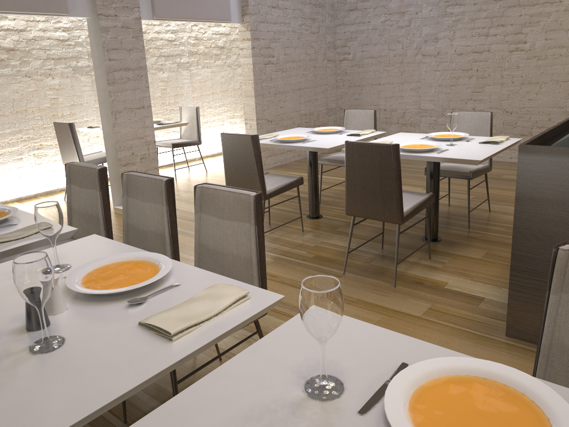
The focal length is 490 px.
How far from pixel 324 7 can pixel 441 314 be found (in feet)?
19.2

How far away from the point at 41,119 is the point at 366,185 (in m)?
4.47

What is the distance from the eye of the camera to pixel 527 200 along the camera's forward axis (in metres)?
2.29

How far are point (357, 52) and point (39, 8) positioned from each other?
15.2 feet

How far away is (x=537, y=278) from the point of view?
234 cm

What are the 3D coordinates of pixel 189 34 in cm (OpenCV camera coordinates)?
(-143, -237, 740)

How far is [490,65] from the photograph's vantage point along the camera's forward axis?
21.0 ft

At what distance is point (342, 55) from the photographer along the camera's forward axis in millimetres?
7757

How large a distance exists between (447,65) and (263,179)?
4192 millimetres

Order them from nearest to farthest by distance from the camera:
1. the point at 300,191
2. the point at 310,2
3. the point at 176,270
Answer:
the point at 176,270, the point at 300,191, the point at 310,2

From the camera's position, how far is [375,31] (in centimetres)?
731

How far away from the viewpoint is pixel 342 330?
1197mm

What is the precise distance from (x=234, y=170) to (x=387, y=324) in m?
1.75

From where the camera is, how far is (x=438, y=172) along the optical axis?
12.2 feet

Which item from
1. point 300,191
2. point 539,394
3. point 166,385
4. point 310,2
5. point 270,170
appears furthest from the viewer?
point 310,2

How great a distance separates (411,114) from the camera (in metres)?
7.24

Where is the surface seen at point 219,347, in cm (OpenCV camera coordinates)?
(-34, 80, 254)

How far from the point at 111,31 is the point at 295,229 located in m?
2.67

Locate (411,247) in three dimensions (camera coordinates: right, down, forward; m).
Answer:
(0.97, 0.41, 3.75)

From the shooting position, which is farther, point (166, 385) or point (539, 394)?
point (166, 385)

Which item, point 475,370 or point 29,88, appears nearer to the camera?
point 475,370

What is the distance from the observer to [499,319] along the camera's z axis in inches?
105

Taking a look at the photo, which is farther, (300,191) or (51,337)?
(300,191)
